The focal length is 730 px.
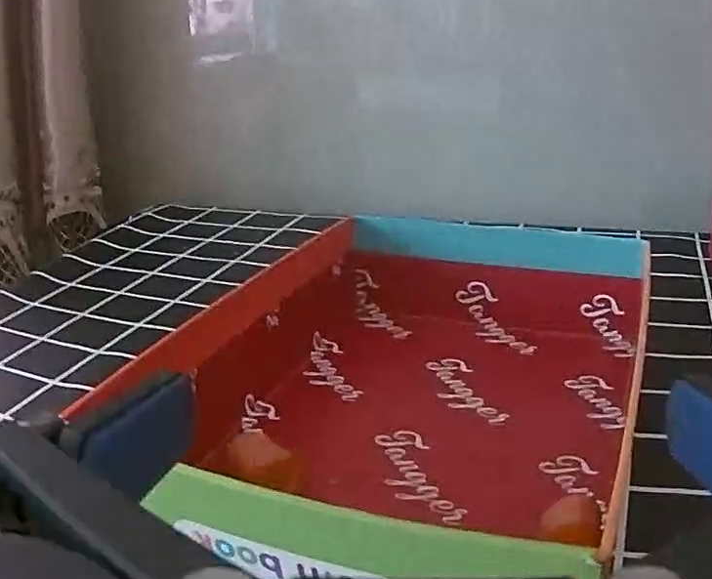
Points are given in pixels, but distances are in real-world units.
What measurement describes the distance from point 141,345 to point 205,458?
0.13 metres

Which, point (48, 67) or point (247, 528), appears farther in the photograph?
point (48, 67)

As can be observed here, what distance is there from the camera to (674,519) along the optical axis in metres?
0.24

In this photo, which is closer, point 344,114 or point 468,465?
point 468,465

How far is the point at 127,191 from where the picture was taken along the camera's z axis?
0.74 m

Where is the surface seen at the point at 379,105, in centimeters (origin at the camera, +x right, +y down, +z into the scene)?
(1.9, -15.8, 61.6)

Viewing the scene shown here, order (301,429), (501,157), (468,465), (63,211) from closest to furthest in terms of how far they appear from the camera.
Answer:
(468,465), (301,429), (501,157), (63,211)

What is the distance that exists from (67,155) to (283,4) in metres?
0.25

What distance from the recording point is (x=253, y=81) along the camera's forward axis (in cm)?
65.2

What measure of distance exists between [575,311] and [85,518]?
0.33 meters

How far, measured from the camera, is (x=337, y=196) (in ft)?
2.16

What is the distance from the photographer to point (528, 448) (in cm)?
28.7

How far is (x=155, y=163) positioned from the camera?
0.72 m

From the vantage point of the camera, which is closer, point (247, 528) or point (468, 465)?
point (247, 528)

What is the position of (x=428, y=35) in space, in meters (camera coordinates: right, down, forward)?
(0.058, -0.211, 0.580)

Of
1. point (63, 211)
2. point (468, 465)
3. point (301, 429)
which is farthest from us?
point (63, 211)

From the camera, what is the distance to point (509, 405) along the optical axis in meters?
0.32

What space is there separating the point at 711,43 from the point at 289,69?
14.41 inches

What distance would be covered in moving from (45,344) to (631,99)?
1.517ft

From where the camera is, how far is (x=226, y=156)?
0.69 meters

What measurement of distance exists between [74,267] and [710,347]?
440 mm

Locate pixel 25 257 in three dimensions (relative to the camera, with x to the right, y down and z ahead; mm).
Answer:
(-313, -23, 641)

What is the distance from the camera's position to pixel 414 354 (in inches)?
14.70
